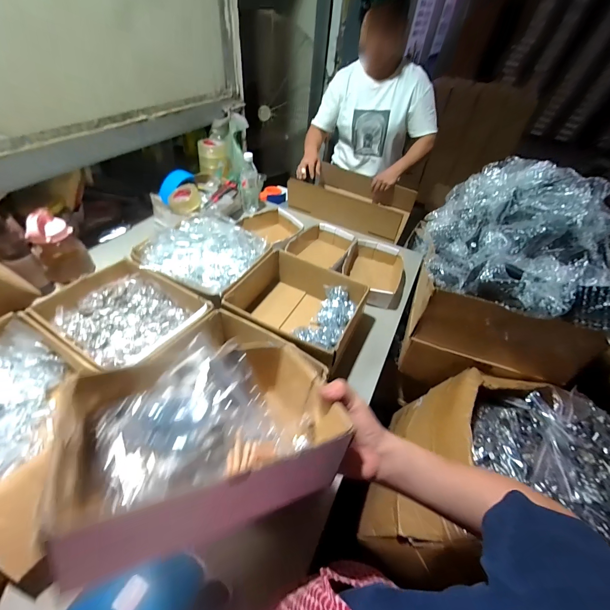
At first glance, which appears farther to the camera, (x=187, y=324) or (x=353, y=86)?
(x=353, y=86)

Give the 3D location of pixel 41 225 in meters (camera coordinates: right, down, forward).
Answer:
(-0.673, -0.203, 0.750)

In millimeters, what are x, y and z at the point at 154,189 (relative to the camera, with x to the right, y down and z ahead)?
(-662, -505, 1289)

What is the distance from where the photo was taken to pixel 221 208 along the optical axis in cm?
109.3

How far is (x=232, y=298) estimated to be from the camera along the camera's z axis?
29.99 inches

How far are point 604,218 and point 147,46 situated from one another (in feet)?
4.177

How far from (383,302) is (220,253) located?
48.9cm

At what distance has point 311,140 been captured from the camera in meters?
1.272

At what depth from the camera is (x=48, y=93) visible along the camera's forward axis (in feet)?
2.356

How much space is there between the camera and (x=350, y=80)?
1239 millimetres

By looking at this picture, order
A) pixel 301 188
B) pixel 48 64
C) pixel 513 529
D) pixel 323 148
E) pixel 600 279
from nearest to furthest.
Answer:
1. pixel 513 529
2. pixel 600 279
3. pixel 48 64
4. pixel 301 188
5. pixel 323 148

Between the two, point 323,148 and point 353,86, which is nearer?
point 353,86

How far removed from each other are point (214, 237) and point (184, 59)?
0.661 m

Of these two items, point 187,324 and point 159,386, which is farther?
point 187,324

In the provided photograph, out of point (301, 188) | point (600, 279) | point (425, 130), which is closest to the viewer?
point (600, 279)

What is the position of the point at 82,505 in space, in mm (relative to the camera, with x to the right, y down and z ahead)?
(-203, 183, 268)

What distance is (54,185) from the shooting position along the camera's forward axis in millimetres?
908

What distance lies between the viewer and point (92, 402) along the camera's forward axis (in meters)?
0.313

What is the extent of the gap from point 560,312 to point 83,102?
1.225m

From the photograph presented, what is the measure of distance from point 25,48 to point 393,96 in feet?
3.872

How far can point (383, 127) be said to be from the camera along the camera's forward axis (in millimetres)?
1277

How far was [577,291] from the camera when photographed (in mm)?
538

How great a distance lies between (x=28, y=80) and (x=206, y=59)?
585mm
